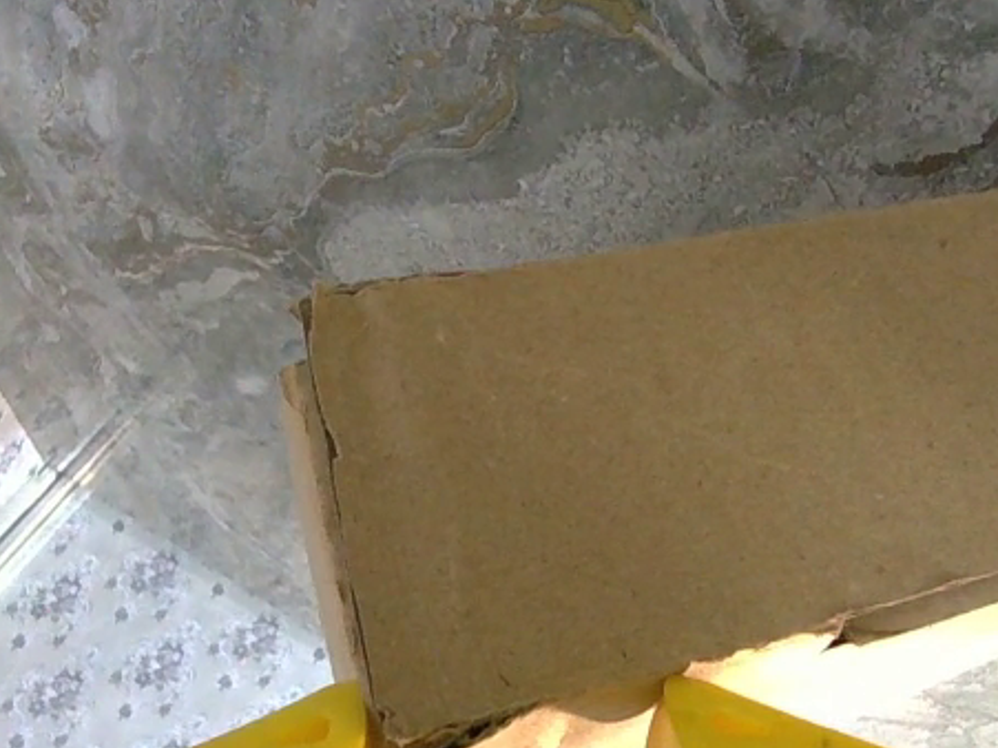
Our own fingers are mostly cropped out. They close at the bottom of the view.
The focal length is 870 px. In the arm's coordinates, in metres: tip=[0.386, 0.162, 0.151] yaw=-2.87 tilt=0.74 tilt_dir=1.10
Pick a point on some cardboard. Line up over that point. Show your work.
Cardboard: pixel (892, 443)
Where the gripper would land: (523, 728)
Offset right in the image ≈ 0.022 m
Offset up in the image ≈ 0.015 m
Image right, in the arm's axes = (cos(yaw), sin(yaw)) = (cos(-2.87), sin(-2.87)) = (-0.963, -0.268)
Image up, in the arm's axes = (-sin(yaw), cos(yaw)) = (0.268, -0.963)
Move = offset right × image right + offset up × image up = 0.022 × (-0.963, -0.268) + 0.015 × (0.268, -0.963) = (-0.017, -0.020) m
New position = tip + move = (0.386, 0.162) + (-0.017, -0.020) = (0.369, 0.142) m
Length of the move = √((-0.017)² + (-0.020)²) = 0.026 m
Lined up before the move (within 0.02 m)? 0.026 ≥ 0.02, so no
